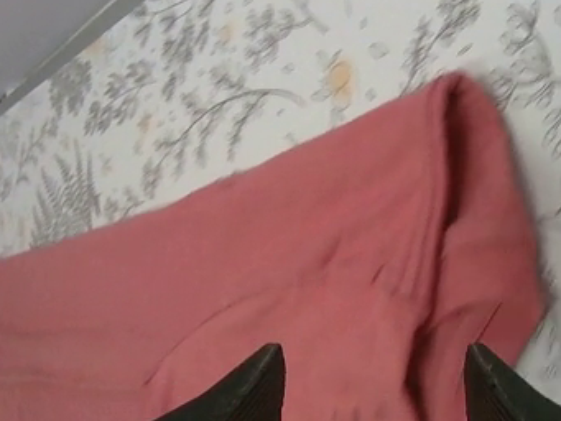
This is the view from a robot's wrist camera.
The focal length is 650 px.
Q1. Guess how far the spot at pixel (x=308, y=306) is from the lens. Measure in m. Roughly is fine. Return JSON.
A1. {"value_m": 0.29}

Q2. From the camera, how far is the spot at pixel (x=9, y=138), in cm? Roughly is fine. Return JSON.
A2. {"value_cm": 63}

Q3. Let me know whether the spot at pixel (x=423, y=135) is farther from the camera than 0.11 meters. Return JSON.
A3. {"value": true}

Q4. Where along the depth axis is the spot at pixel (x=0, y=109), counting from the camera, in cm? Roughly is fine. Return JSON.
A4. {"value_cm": 66}

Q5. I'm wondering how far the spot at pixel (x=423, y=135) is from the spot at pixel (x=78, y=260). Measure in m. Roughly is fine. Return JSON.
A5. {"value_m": 0.34}

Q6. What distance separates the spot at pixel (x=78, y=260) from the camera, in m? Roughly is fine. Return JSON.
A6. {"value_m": 0.50}

